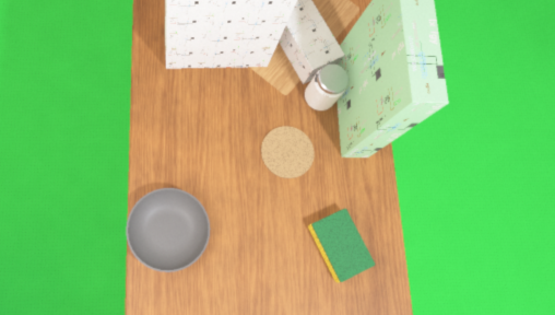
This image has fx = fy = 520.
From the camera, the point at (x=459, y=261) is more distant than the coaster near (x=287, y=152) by 103.9 centimeters.
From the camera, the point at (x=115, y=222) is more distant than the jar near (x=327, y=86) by 85.3 centimeters.
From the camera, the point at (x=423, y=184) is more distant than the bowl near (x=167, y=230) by 117.6 centimeters.
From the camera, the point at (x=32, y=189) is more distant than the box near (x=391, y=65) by 96.1 centimeters.
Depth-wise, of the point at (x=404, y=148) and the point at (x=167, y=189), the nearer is the point at (x=167, y=189).
